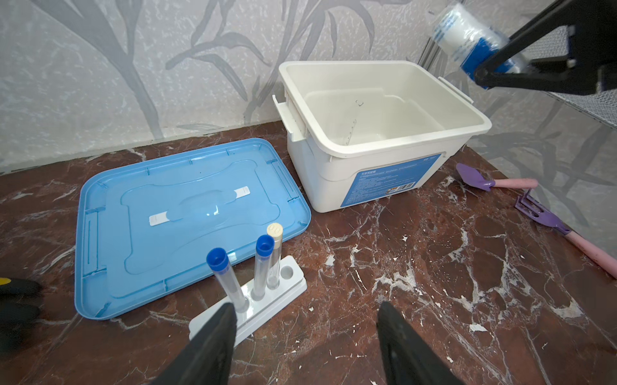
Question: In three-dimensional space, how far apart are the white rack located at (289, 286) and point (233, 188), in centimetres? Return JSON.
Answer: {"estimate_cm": 21.6}

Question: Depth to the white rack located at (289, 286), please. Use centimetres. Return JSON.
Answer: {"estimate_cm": 28.3}

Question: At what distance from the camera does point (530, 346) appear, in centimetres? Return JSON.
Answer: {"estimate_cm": 32.9}

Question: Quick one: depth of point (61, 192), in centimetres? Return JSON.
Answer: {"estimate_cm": 36.6}

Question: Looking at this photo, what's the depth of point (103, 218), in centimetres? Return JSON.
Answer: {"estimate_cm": 34.3}

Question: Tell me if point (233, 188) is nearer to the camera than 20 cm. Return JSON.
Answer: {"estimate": false}

